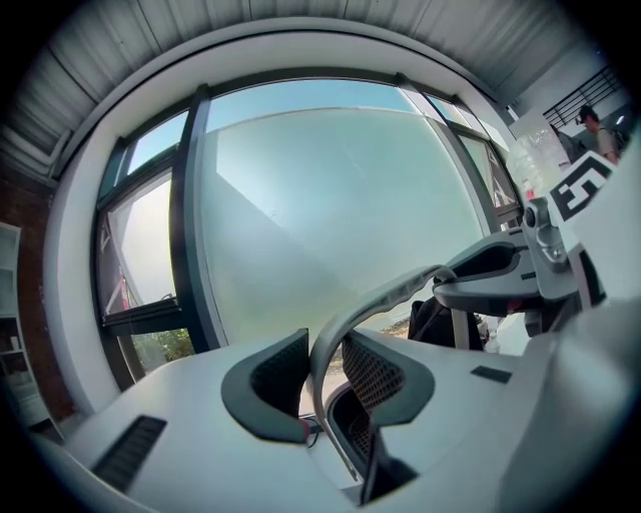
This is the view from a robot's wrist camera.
the handle located at <401, 291> observed depth = 4.7 inches
point <245, 266> depth value = 22.2 inches
point <295, 205> observed depth = 24.1 inches
Euclidean distance point <230, 305> to the handle located at <401, 291> = 24.7 inches
